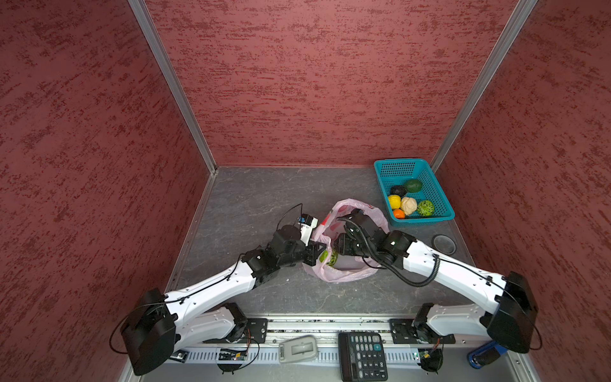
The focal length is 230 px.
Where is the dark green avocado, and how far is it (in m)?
(413, 185), 1.095 m
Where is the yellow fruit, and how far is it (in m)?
(395, 201), 1.028 m
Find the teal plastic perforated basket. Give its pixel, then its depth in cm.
(412, 191), 111.4 cm
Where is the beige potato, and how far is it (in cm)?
(409, 205), 101.7 cm
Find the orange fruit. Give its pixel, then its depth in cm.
(398, 213), 99.2 cm
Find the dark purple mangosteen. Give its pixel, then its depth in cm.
(397, 190), 108.3 cm
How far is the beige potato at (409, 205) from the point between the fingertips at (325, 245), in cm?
47.1
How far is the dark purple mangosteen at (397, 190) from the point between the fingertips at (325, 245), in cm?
50.8
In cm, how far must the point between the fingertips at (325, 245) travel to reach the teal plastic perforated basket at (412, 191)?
58.4
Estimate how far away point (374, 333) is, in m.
0.761
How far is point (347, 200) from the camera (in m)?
0.786
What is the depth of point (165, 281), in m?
0.890
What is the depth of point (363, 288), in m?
0.844
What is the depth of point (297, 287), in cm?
84.3
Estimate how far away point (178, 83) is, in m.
0.916
